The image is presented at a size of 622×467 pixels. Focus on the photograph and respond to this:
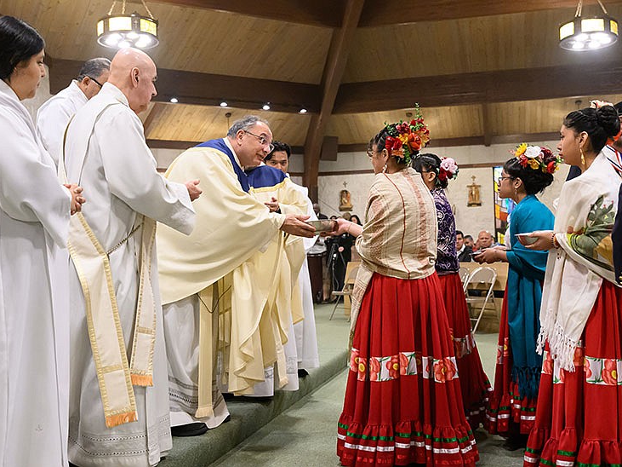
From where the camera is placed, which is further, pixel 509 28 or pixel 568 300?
pixel 509 28

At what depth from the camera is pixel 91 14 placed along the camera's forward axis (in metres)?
8.44

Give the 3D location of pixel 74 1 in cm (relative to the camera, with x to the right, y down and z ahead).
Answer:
(-285, -280, 807)

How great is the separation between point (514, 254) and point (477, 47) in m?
7.72

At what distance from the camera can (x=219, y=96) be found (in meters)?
10.7

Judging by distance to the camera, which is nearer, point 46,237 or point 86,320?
point 46,237

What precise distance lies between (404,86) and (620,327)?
904cm

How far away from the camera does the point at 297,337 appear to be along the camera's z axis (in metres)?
4.64

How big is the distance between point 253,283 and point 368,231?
71cm

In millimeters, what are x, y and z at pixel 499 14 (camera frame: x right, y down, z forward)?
(2399, -2783, 8545)

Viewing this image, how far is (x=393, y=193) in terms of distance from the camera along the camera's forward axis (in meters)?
3.15

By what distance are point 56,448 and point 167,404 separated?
0.71 m

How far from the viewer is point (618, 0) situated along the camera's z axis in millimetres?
8111

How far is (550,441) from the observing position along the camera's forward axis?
2.68 metres

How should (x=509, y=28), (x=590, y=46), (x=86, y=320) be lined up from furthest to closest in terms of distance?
1. (x=509, y=28)
2. (x=590, y=46)
3. (x=86, y=320)

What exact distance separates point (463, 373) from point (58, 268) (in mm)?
2417

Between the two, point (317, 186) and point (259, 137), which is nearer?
point (259, 137)

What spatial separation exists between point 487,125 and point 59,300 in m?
11.6

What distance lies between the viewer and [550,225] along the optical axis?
11.6 ft

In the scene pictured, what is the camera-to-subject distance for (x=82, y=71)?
143 inches

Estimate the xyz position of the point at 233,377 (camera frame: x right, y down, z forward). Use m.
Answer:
(-0.39, 0.73, 3.40)

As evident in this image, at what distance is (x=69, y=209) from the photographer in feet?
6.85

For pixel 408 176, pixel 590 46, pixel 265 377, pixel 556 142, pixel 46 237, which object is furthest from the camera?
pixel 556 142
